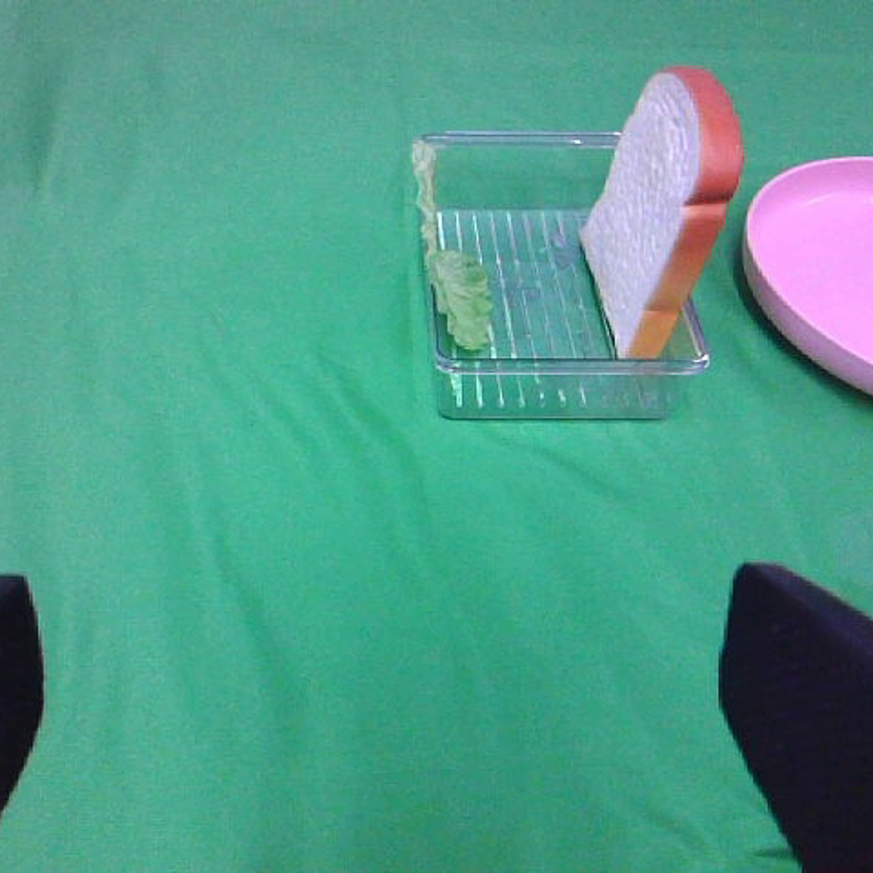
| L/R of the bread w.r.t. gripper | right |
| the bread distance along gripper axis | 34.4 centimetres |
